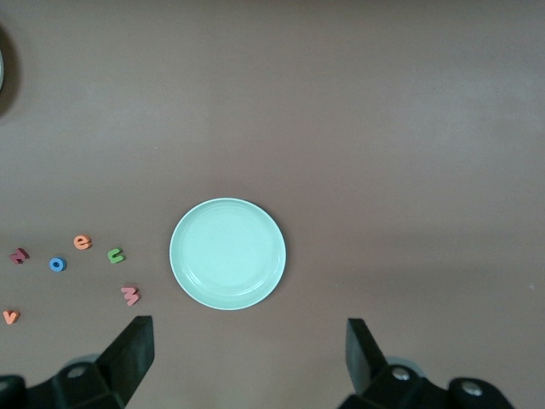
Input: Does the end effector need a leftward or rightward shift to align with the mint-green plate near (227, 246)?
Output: For the mint-green plate near (227, 246), it's left.
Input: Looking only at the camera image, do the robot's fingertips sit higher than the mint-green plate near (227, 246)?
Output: No.
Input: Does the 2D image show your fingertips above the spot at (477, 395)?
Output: Yes.
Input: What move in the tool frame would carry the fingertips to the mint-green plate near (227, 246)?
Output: The gripper should go 0.068 m left, 0.060 m down and 0.414 m forward.
